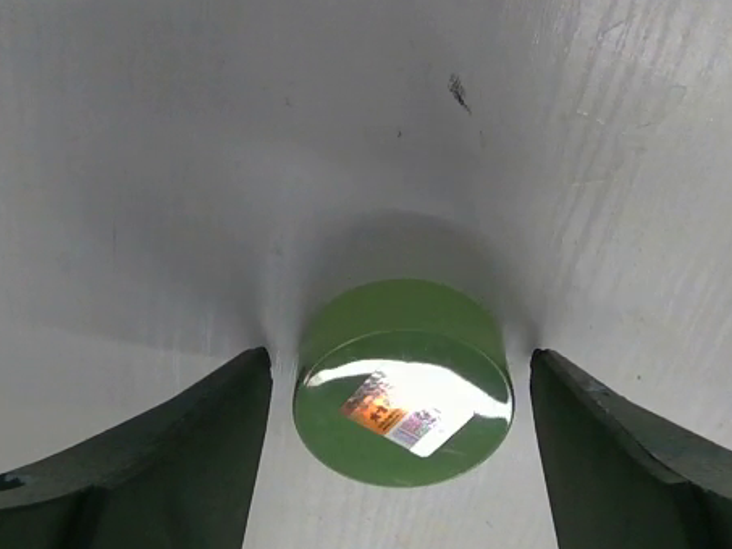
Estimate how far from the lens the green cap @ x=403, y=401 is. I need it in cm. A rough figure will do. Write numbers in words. Fourteen centimetres
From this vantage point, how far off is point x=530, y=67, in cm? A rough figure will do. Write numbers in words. Twelve centimetres
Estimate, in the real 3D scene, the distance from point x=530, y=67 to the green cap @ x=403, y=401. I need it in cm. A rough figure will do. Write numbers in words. Seven centimetres
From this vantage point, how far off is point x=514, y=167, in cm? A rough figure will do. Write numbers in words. Thirteen centimetres
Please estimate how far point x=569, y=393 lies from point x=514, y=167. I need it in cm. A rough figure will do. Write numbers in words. Five centimetres
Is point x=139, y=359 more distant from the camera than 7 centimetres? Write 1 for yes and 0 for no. 1
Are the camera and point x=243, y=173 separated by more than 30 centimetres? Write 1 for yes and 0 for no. 0
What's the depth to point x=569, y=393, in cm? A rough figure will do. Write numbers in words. Eleven centimetres
